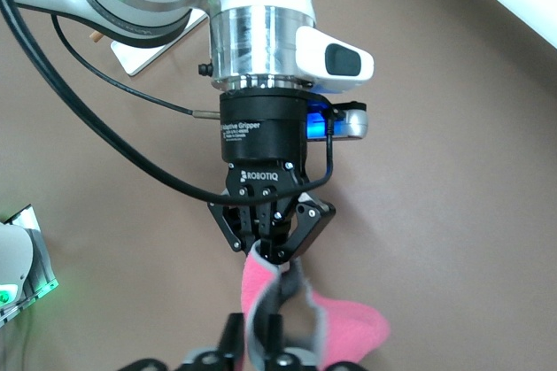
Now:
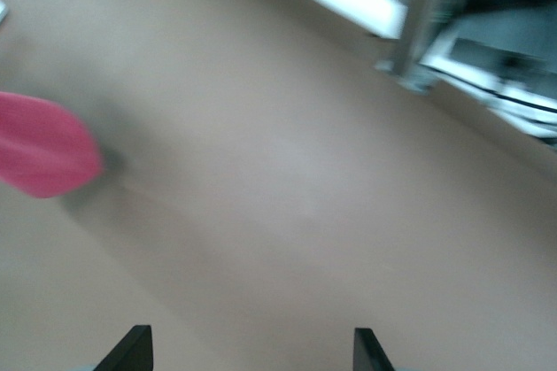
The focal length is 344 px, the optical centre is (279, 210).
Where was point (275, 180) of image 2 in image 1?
[488, 259]
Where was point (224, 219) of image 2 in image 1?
[413, 284]
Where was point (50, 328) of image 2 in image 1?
[181, 335]
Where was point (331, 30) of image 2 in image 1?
out of view
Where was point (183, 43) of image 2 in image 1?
[406, 78]
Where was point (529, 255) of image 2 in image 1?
out of view
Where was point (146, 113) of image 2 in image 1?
[345, 141]
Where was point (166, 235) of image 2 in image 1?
[338, 280]
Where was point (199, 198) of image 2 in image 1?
[388, 251]
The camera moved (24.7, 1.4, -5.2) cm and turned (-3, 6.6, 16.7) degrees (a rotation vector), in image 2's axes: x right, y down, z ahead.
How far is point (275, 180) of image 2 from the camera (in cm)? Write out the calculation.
In image 1: (488, 259)
Lens distortion: small
Without the rotation = (488, 259) rotated by (3, -6.6, -16.7) degrees = (440, 186)
Parallax in x = 440 - 275 = 165 px
Pixels from centre = 440 - 279 = 161 px
Depth = (focal length * move right - pixels from centre * move ahead) / parallax = (344 * 24.7 - 161 * (-5.2)) / 165 = (8496.8 - (-837.2)) / 165 = 9334 / 165 = 56.6 cm
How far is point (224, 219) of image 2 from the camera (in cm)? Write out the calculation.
In image 1: (413, 284)
Lens distortion: small
Without the rotation = (413, 284) rotated by (3, -6.6, -16.7) degrees = (381, 229)
Parallax in x = 381 - 224 = 157 px
Pixels from centre = 381 - 279 = 102 px
Depth = (focal length * move right - pixels from centre * move ahead) / parallax = (344 * 24.7 - 102 * (-5.2)) / 157 = (8496.8 - (-530.4)) / 157 = 9027.2 / 157 = 57.5 cm
